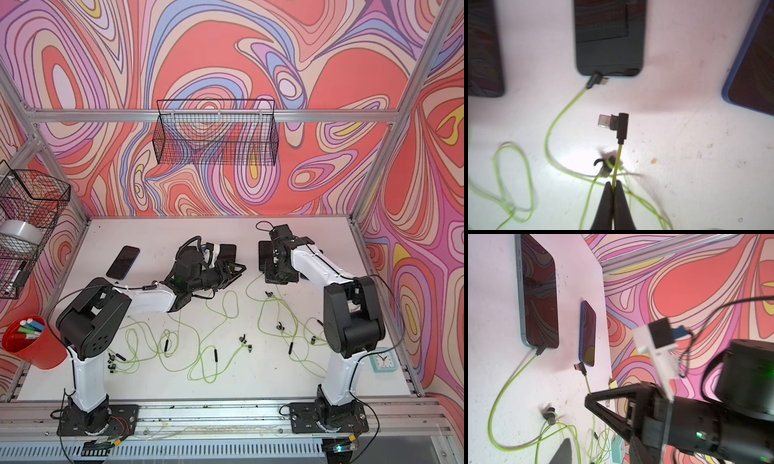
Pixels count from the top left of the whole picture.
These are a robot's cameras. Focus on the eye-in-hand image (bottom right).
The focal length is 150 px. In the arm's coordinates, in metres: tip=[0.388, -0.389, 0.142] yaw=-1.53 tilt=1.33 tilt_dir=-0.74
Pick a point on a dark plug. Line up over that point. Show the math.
Dark plug: at (542, 348)
Where the gripper would land: (470, 436)
Offset right in the image: about 0.059 m
Offset up in the image: about 0.098 m
Image right, in the arm's axes = (cos(yaw), sin(yaw)) = (cos(-1.53), sin(-1.53)) = (0.041, -0.999)
Image up, in the arm's axes = (-sin(yaw), cos(yaw)) = (0.999, 0.041)
Move = offset right * image right + offset up * image up = 0.059 * (0.041, -0.999) + 0.098 * (0.999, 0.041) = (0.100, -0.055) m
New position = tip + move = (0.388, -0.389) + (0.100, -0.055) = (0.488, -0.444) m
Distance to move = sqrt(0.100^2 + (-0.055)^2) = 0.114 m
Lined up before the move (within 0.02 m)? 0.114 >= 0.02, so no
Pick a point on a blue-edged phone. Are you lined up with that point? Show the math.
Blue-edged phone: at (589, 334)
Where the gripper would land: (470, 436)
Offset right in the image: about 0.217 m
Offset up in the image: about 0.191 m
Image right, in the arm's axes = (cos(yaw), sin(yaw)) = (cos(-1.53), sin(-1.53)) = (0.041, -0.999)
Image up, in the arm's axes = (-sin(yaw), cos(yaw)) = (0.999, 0.041)
Move = offset right * image right + offset up * image up = 0.217 * (0.041, -0.999) + 0.191 * (0.999, 0.041) = (0.200, -0.209) m
New position = tip + move = (0.388, -0.389) + (0.200, -0.209) = (0.588, -0.598) m
Distance to move = sqrt(0.200^2 + (-0.209)^2) = 0.289 m
Lined up (within 0.02 m)? 0.289 >= 0.02, so no
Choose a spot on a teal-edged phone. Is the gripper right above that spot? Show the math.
Teal-edged phone: at (538, 290)
Where the gripper would land: (470, 436)
Offset right in the image: about 0.043 m
Offset up in the image: about 0.178 m
Image right, in the arm's axes = (cos(yaw), sin(yaw)) = (cos(-1.53), sin(-1.53)) = (0.041, -0.999)
Image up, in the arm's axes = (-sin(yaw), cos(yaw)) = (0.999, 0.041)
Move = offset right * image right + offset up * image up = 0.043 * (0.041, -0.999) + 0.178 * (0.999, 0.041) = (0.180, -0.036) m
New position = tip + move = (0.388, -0.389) + (0.180, -0.036) = (0.568, -0.425) m
Distance to move = sqrt(0.180^2 + (-0.036)^2) = 0.184 m
Lined up (within 0.02 m)? 0.184 >= 0.02, so no
